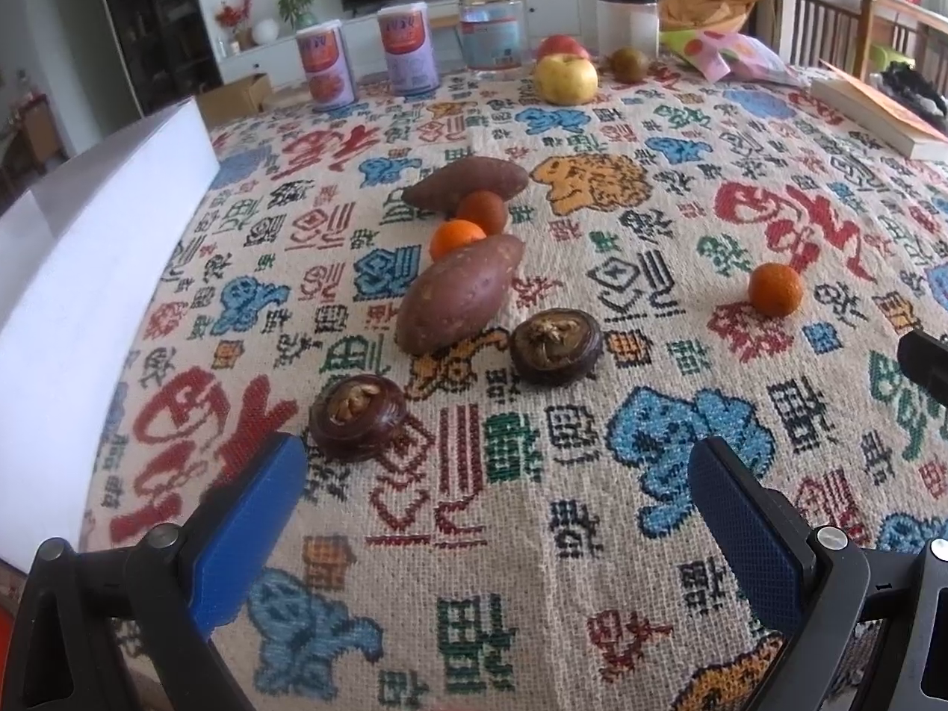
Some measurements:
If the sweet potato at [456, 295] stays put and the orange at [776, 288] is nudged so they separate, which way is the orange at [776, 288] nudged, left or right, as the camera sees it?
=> right
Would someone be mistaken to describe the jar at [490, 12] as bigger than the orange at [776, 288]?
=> no
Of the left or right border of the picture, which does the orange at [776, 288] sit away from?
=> left
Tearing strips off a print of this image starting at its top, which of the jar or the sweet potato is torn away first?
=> the jar
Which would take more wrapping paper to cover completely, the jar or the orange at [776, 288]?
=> the jar
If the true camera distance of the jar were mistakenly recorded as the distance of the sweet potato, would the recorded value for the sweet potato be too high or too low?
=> too high
